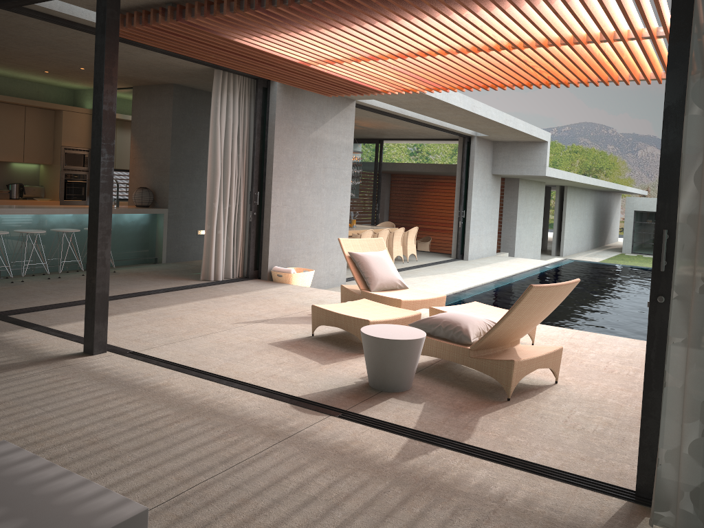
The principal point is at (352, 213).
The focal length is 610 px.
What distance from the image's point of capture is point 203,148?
34.7 feet

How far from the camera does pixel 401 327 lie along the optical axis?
4.53m

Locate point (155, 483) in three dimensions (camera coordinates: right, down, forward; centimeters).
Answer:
(-89, 123, 276)

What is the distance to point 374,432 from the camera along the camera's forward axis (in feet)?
11.4

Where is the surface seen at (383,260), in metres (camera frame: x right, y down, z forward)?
(0.37, 0.56, 7.09)

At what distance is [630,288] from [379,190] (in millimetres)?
7931

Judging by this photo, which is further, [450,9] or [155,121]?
[155,121]

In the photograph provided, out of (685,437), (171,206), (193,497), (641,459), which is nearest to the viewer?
(685,437)

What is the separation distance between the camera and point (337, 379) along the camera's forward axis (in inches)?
176

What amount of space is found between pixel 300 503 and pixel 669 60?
102 inches

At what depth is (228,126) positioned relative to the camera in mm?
8568

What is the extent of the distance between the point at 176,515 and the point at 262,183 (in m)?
6.77

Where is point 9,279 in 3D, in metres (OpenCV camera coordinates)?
(-4.36, 0.85, 7.75)

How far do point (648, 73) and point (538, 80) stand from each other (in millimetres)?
1152

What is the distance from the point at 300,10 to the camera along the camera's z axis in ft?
15.6

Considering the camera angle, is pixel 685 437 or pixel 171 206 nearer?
pixel 685 437

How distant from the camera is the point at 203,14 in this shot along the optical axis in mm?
5183

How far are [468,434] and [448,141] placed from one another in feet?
49.3

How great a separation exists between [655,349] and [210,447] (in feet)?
7.40

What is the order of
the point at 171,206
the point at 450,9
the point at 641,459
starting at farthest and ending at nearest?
the point at 171,206 > the point at 450,9 > the point at 641,459

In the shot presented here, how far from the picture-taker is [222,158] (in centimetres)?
849

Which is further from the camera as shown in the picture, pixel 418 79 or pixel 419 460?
pixel 418 79

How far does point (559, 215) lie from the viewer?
2597 cm
